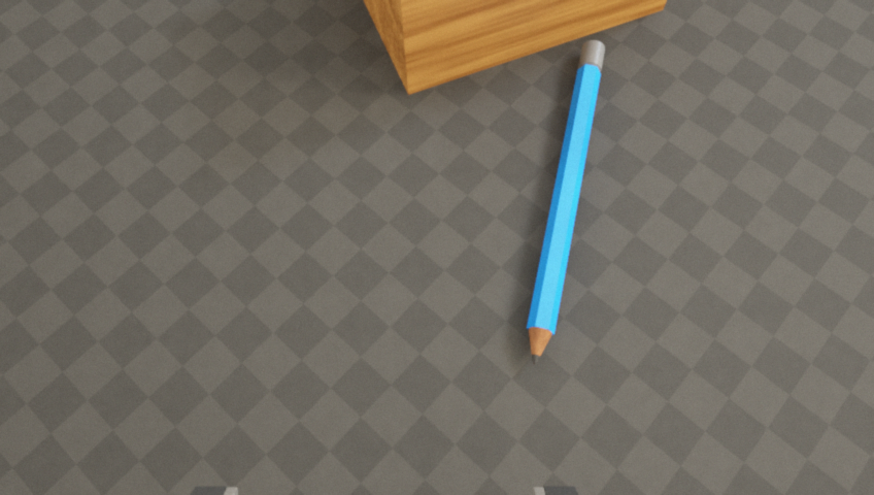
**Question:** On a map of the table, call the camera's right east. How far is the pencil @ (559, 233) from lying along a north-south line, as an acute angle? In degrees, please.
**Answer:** 15

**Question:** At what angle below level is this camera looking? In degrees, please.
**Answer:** 66

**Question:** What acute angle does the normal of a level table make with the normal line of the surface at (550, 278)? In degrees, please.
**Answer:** 0

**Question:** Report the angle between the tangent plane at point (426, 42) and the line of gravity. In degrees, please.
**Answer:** 0

